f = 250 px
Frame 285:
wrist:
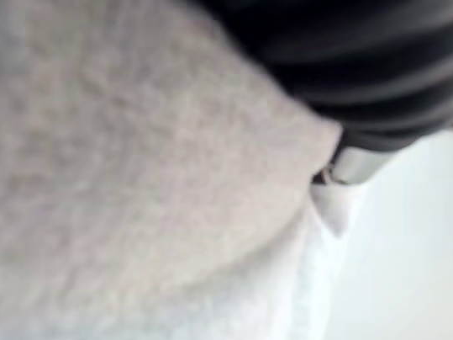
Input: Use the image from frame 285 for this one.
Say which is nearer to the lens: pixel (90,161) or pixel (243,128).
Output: pixel (90,161)
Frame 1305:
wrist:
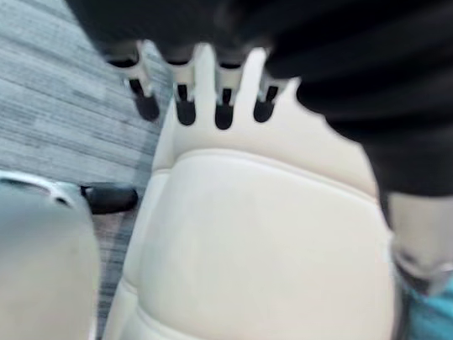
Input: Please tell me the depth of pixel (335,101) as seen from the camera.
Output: ~7.8 centimeters
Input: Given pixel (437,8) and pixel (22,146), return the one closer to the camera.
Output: pixel (437,8)
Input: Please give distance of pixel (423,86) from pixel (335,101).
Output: ~2.3 centimeters
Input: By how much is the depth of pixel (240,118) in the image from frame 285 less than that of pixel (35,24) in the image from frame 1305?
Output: 45.1 centimeters
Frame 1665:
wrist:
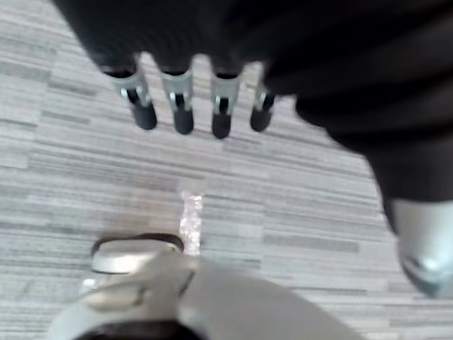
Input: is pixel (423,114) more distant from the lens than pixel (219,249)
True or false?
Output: false
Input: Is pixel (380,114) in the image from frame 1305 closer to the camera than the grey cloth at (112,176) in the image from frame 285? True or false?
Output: false
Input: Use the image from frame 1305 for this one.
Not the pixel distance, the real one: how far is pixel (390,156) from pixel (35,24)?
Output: ~70.3 centimeters
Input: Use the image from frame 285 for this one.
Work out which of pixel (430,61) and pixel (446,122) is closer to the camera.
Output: pixel (430,61)
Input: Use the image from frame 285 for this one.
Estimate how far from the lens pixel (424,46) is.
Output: ~6.8 centimeters
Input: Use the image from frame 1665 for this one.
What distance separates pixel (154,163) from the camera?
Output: ~59.5 centimeters
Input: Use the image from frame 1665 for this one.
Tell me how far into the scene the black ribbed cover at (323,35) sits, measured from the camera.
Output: ~6.0 centimeters
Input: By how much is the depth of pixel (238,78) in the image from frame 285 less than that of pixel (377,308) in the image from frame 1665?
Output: 66.5 centimeters
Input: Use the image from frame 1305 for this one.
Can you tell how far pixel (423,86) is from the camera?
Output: ~7.3 centimeters
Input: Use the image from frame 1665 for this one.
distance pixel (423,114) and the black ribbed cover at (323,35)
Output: ~3.3 centimeters
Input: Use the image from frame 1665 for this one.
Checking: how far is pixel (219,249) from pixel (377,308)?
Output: ~51.4 centimeters
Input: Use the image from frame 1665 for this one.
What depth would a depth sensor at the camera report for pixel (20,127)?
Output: ~52.3 centimeters
